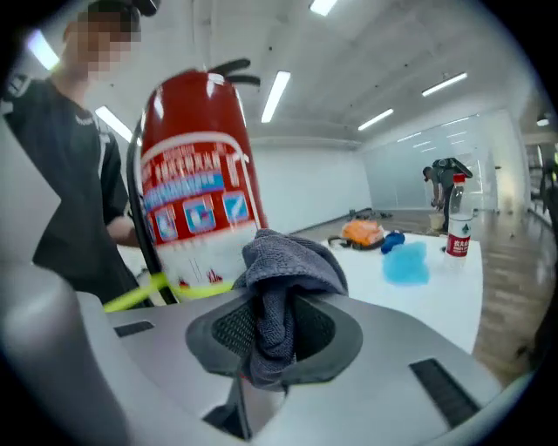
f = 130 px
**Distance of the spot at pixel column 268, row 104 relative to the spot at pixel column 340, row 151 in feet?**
roughly 10.3 feet

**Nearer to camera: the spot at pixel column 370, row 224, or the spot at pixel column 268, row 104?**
the spot at pixel column 370, row 224

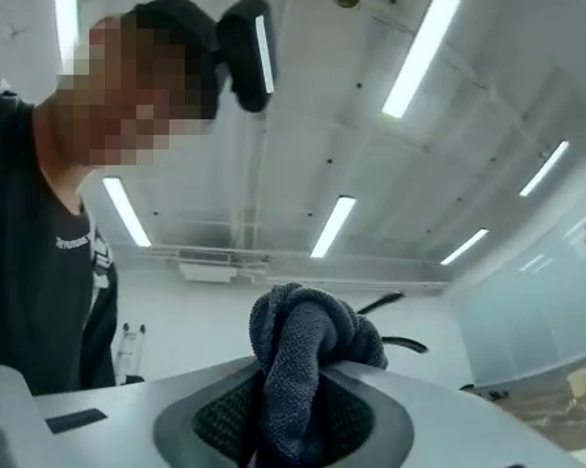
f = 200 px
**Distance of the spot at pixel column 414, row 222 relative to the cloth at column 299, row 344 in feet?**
roughly 15.0 feet

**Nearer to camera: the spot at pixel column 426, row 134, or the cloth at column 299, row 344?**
the cloth at column 299, row 344

